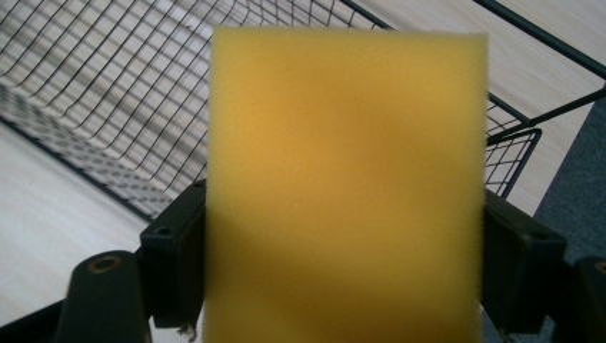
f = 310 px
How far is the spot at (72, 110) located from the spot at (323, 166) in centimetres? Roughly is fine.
roughly 24 centimetres
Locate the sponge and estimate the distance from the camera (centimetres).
(346, 186), 7 centimetres
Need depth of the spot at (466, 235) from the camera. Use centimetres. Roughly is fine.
It's 7 centimetres away.
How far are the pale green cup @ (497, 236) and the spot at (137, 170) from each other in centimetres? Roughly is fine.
I can't tell, because I don't see any pale green cup.
